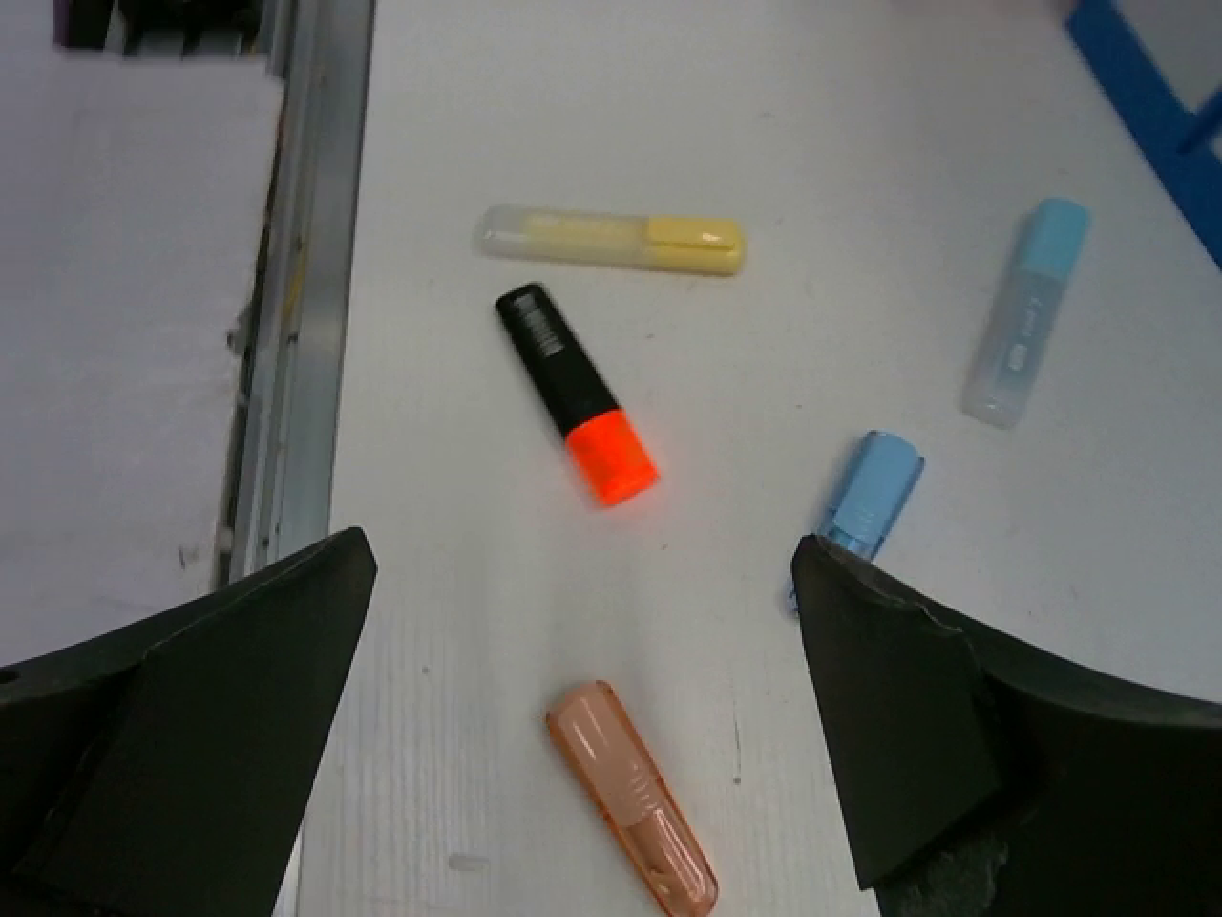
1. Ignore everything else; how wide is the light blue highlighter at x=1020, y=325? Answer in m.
0.026 m
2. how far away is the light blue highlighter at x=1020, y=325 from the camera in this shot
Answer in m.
0.324 m
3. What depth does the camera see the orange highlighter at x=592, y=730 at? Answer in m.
0.261 m
